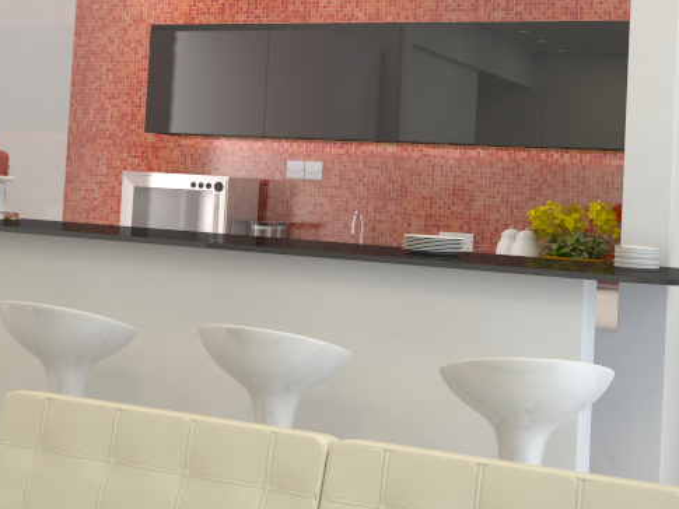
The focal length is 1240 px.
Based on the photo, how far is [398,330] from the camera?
3.89 m

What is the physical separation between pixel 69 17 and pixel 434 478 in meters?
4.01

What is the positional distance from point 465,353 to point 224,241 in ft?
3.01

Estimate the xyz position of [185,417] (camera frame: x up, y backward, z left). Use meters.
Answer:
(-0.33, -2.57, 0.32)

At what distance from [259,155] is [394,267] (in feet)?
12.3

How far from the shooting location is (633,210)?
4.22 metres

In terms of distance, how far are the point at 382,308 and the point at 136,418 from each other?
4.65 ft

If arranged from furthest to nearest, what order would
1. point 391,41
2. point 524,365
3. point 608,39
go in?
point 391,41
point 608,39
point 524,365

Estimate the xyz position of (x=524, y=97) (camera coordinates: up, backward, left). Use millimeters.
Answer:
(829, -6521, -971)

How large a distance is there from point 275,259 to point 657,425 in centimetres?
138

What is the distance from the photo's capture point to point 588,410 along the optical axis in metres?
3.82

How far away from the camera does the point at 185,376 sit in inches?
165

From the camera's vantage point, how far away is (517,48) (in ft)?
21.4

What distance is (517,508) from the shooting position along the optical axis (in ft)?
7.50

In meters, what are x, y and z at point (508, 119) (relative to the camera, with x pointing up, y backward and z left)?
(0.71, -6.56, -0.89)

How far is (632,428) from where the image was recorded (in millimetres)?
4249

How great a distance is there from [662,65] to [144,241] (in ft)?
6.00

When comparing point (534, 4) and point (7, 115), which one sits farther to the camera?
point (534, 4)

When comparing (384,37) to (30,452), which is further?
(384,37)

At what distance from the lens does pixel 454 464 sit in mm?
2349

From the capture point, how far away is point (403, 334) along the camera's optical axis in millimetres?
3880

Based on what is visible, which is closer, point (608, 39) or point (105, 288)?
point (105, 288)

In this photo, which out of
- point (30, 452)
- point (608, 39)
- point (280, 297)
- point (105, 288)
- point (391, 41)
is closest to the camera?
point (30, 452)
